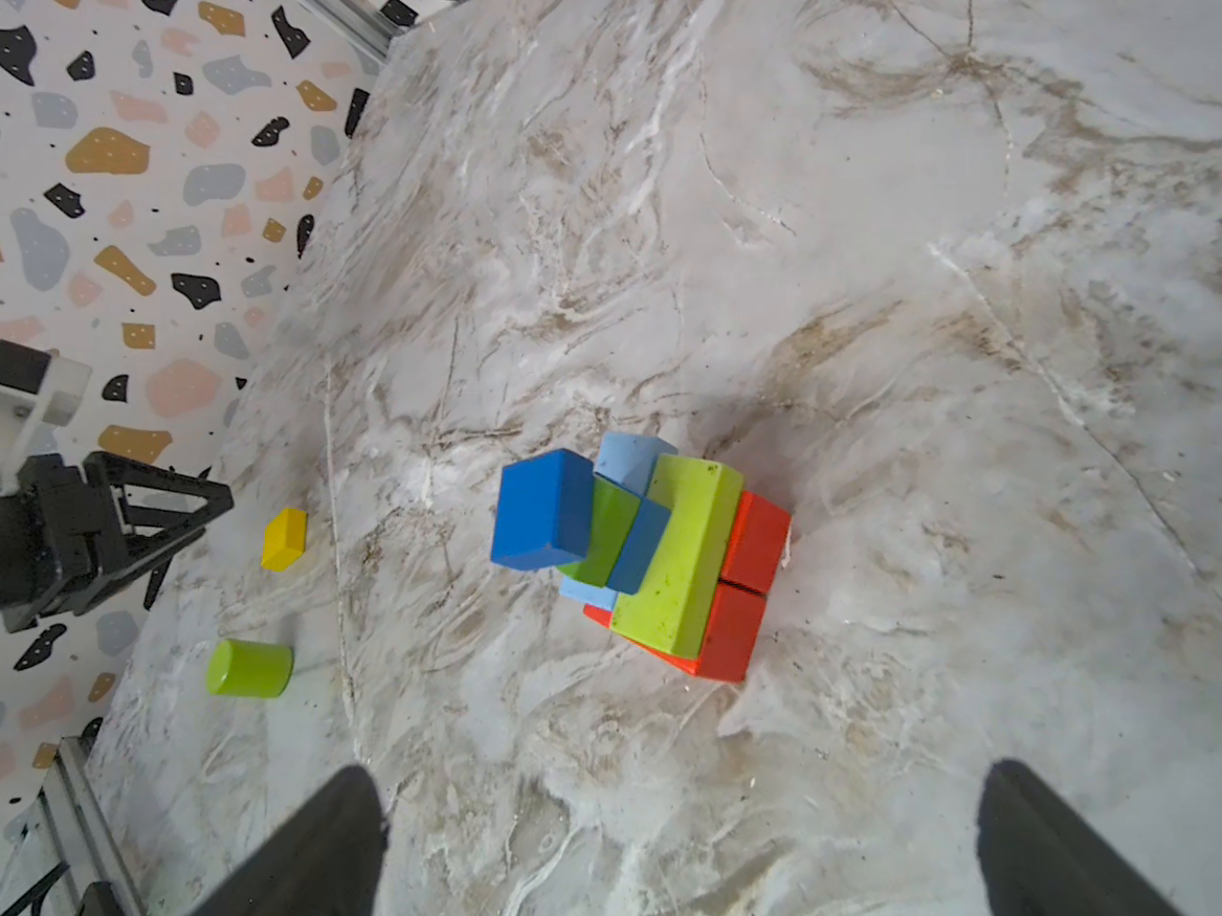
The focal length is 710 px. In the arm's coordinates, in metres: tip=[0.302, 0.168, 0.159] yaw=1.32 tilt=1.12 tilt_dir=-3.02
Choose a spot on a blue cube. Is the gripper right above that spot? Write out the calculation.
Blue cube: at (546, 485)
Where the gripper would land: (990, 815)
Offset right in the picture ≈ -0.087 m
Offset up in the picture ≈ 0.084 m
Picture right, in the arm's axes = (cos(yaw), sin(yaw)) = (cos(1.32), sin(1.32)) = (0.248, 0.969)
Picture up, in the arm's axes = (-sin(yaw), cos(yaw)) = (-0.969, 0.248)
Move = offset right * picture right + offset up * picture up = -0.087 * (0.248, 0.969) + 0.084 * (-0.969, 0.248) = (-0.103, -0.063) m
Target = tip + move = (0.302, 0.168) + (-0.103, -0.063) = (0.199, 0.105) m
Distance to move = sqrt((-0.103)^2 + (-0.063)^2) = 0.121 m
Lined up (within 0.02 m)? 0.121 >= 0.02, so no
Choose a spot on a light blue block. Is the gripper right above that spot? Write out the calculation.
Light blue block: at (629, 453)
Where the gripper would land: (990, 815)
Offset right in the picture ≈ -0.092 m
Offset up in the picture ≈ 0.113 m
Picture right, in the arm's axes = (cos(yaw), sin(yaw)) = (cos(1.32), sin(1.32)) = (0.248, 0.969)
Picture up, in the arm's axes = (-sin(yaw), cos(yaw)) = (-0.969, 0.248)
Move = offset right * picture right + offset up * picture up = -0.092 * (0.248, 0.969) + 0.113 * (-0.969, 0.248) = (-0.132, -0.061) m
Target = tip + move = (0.302, 0.168) + (-0.132, -0.061) = (0.170, 0.107) m
Distance to move = sqrt((-0.132)^2 + (-0.061)^2) = 0.145 m
Lined up (within 0.02 m)? 0.145 >= 0.02, so no
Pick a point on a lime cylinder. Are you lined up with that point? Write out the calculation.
Lime cylinder: at (246, 668)
Where the gripper would land: (990, 815)
Offset right in the picture ≈ -0.410 m
Offset up in the picture ≈ 0.082 m
Picture right, in the arm's axes = (cos(yaw), sin(yaw)) = (cos(1.32), sin(1.32)) = (0.248, 0.969)
Picture up, in the arm's axes = (-sin(yaw), cos(yaw)) = (-0.969, 0.248)
Move = offset right * picture right + offset up * picture up = -0.410 * (0.248, 0.969) + 0.082 * (-0.969, 0.248) = (-0.181, -0.377) m
Target = tip + move = (0.302, 0.168) + (-0.181, -0.377) = (0.121, -0.209) m
Distance to move = sqrt((-0.181)^2 + (-0.377)^2) = 0.418 m
Lined up (within 0.02 m)? 0.418 >= 0.02, so no
